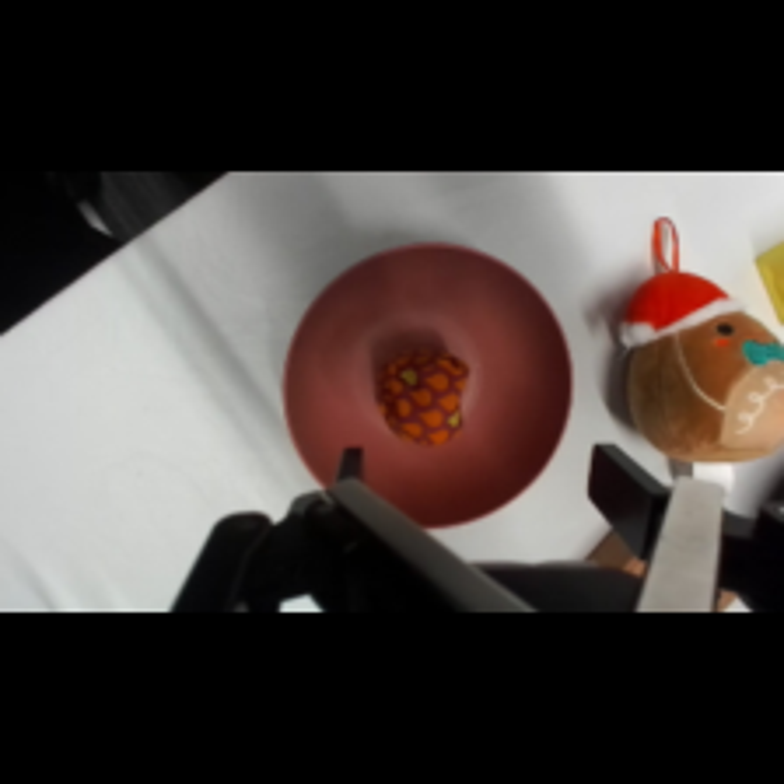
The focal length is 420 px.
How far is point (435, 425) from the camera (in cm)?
27.0
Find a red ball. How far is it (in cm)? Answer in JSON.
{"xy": [425, 397], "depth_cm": 26.6}
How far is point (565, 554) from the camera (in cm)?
34.7
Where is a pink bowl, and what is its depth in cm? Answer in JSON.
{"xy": [341, 358], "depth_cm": 29.9}
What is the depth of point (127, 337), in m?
0.300
